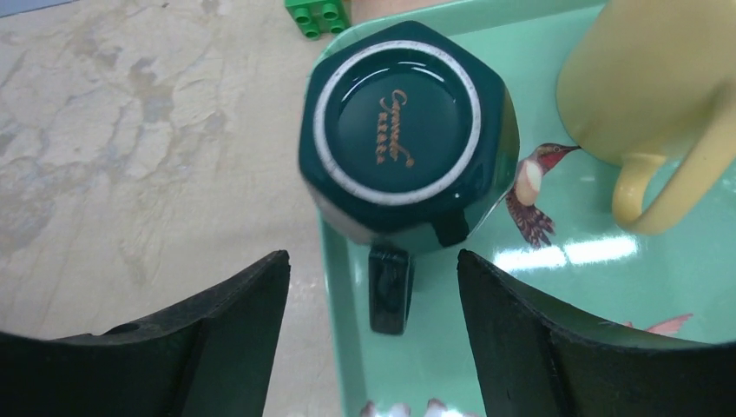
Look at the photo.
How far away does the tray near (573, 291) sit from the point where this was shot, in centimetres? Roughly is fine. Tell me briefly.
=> The tray near (573, 291) is at a depth of 20 centimetres.
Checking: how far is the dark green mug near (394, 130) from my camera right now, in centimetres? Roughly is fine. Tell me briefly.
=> The dark green mug near (394, 130) is at a depth of 11 centimetres.
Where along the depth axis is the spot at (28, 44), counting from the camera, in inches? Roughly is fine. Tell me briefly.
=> Relative to the camera, the spot at (28, 44) sits at a depth of 11 inches.
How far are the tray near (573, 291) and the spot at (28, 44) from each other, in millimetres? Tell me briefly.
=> A string stretched from the tray near (573, 291) to the spot at (28, 44) would measure 400 millimetres.
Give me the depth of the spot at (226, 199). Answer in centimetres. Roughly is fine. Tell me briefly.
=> In this image, the depth of the spot at (226, 199) is roughly 24 centimetres.
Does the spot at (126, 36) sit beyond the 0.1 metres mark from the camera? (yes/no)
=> yes
